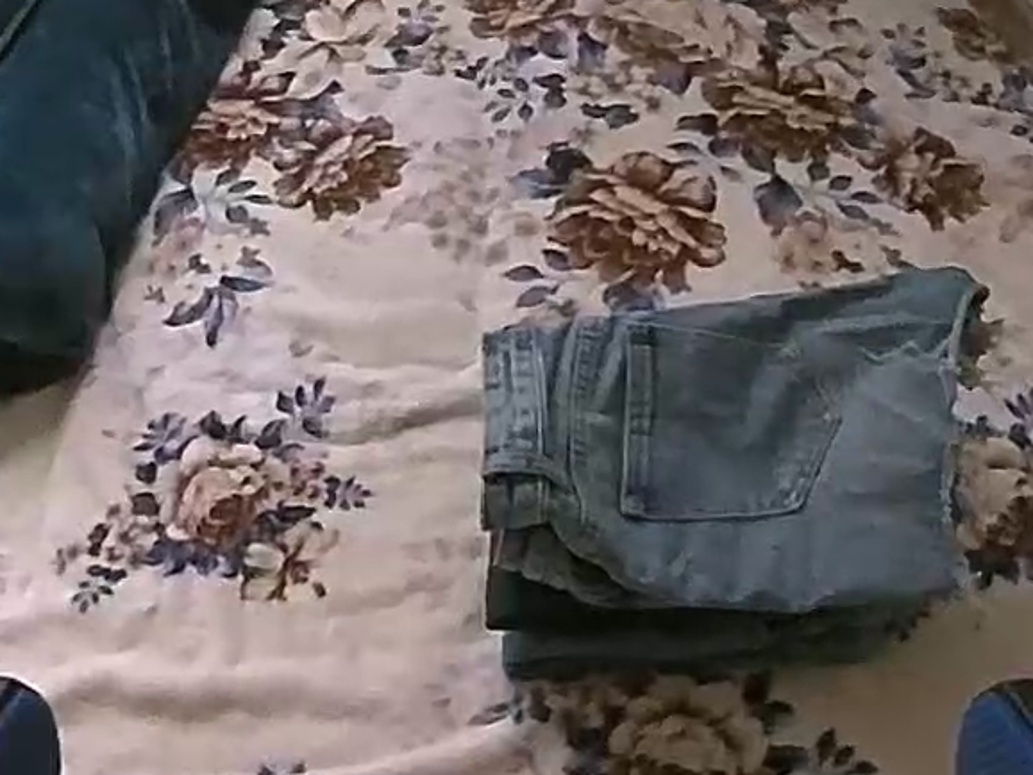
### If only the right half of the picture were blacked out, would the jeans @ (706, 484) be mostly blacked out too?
yes

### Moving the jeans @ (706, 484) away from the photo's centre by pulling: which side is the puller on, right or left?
right

